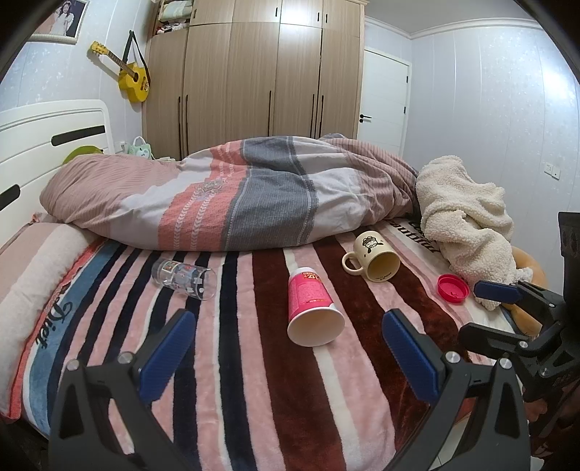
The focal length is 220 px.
The striped blanket at (254, 380) has a depth from the camera of 0.260 meters.
Seen from the camera, the white fleece throw at (468, 217) lies at a depth of 0.458 meters.
The depth of the pink paper cup at (312, 308) is 0.283 meters.
The actual distance between the pink paper cup at (312, 308) and the cream mug at (372, 257) is close to 0.203 meters.
The bunched duvet at (236, 192) appears at a camera distance of 0.544 meters.
Relative to the camera, the wardrobe at (254, 73) sits at a depth of 1.538 meters.
From the lens, the pink lid at (452, 288) is about 0.409 meters away.
Relative to the camera, the cream mug at (372, 257) sits at a depth of 0.424 meters.
